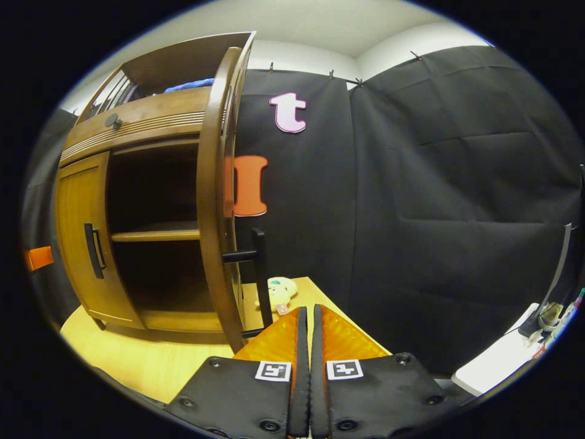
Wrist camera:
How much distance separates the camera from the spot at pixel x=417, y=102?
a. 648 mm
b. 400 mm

a

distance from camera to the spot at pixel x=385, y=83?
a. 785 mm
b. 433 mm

a

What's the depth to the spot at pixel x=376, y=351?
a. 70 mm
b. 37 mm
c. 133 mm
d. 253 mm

a

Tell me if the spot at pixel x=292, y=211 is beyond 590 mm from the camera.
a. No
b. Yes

b

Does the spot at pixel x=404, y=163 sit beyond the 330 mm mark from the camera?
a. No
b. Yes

b

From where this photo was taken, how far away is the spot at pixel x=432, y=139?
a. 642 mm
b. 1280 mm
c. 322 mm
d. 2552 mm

a

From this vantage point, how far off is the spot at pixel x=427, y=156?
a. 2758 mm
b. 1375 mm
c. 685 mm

c

